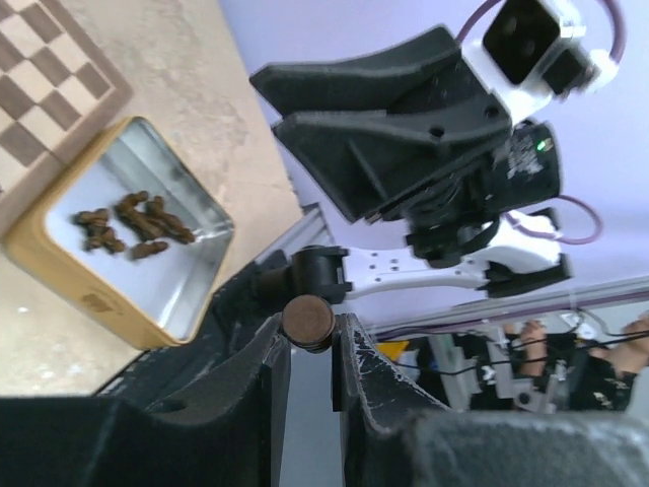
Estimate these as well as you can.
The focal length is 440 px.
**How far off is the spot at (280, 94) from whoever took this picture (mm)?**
approximately 204 mm

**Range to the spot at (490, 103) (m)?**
approximately 0.221 m

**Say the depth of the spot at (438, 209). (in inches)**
approximately 12.4 in

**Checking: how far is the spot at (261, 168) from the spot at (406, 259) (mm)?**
approximately 315 mm

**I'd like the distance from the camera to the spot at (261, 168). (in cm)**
approximately 75.4 cm

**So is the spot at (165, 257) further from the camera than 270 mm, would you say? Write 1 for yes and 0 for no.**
1

